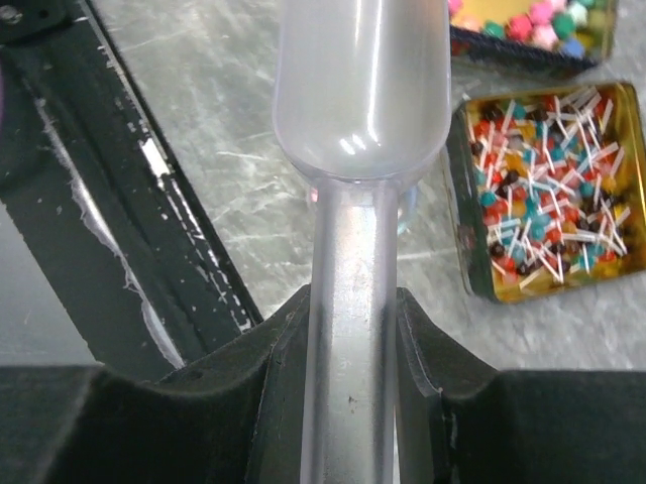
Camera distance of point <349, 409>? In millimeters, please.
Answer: approximately 117 mm
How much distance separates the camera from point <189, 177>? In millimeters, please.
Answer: approximately 371 mm
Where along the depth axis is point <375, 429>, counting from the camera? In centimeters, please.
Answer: approximately 11.7 cm
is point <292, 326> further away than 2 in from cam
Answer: yes
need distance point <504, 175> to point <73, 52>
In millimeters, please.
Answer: approximately 371 mm
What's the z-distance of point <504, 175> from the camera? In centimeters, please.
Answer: approximately 38.5 cm
